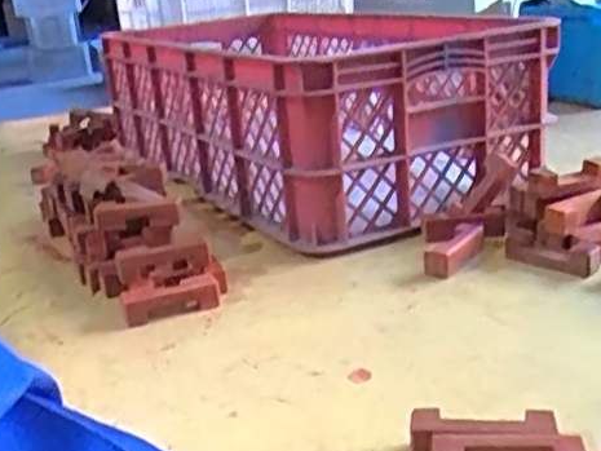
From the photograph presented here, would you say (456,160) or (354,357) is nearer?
(354,357)

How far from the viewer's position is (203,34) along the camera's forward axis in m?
1.363

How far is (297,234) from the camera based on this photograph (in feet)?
2.414

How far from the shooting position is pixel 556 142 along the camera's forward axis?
44.53 inches

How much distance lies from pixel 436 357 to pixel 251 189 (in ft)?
1.079

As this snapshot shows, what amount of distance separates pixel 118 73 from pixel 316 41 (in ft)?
0.966

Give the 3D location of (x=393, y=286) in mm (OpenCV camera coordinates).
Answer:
(76, 50, 639)

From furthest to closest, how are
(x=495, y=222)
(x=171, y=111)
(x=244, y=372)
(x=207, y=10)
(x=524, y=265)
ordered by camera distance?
1. (x=207, y=10)
2. (x=171, y=111)
3. (x=495, y=222)
4. (x=524, y=265)
5. (x=244, y=372)

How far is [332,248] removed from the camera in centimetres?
72.0

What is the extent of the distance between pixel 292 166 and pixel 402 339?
0.216m

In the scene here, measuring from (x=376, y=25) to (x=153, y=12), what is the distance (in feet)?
3.255

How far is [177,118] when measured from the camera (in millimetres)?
934

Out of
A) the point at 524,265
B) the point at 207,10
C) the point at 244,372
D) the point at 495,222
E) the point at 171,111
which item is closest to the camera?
the point at 244,372

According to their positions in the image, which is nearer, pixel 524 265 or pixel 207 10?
pixel 524 265

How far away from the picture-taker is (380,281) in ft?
2.107

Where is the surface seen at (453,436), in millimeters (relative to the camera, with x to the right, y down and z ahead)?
(80, 110, 409)

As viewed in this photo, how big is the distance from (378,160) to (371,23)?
0.385 meters

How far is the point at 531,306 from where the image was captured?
0.589 metres

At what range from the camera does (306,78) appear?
690 mm

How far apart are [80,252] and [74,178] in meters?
0.098

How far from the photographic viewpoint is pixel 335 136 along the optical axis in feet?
2.247

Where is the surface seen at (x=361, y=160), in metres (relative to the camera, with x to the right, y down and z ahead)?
(0.056, -0.059, 0.715)

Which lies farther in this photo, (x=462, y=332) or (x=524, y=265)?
(x=524, y=265)
